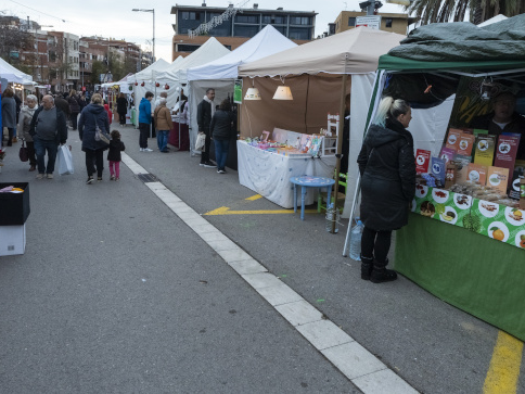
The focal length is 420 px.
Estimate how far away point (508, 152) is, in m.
3.936
